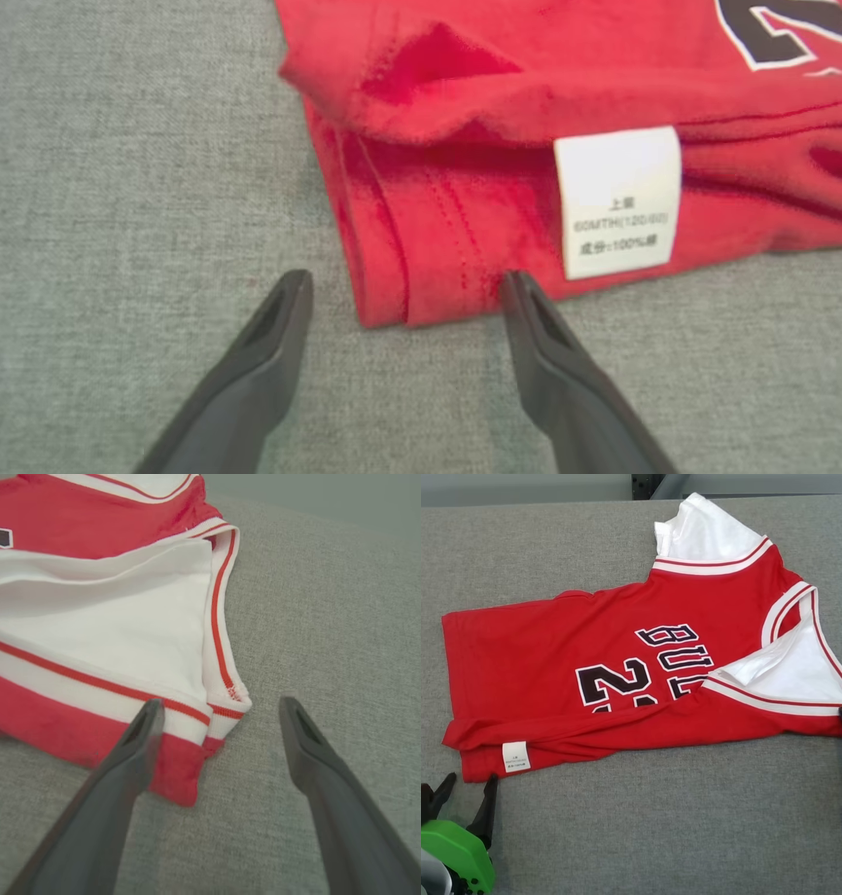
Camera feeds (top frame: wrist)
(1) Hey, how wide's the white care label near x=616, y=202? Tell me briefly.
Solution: Side to side, the width of the white care label near x=616, y=202 is about 0.03 m.
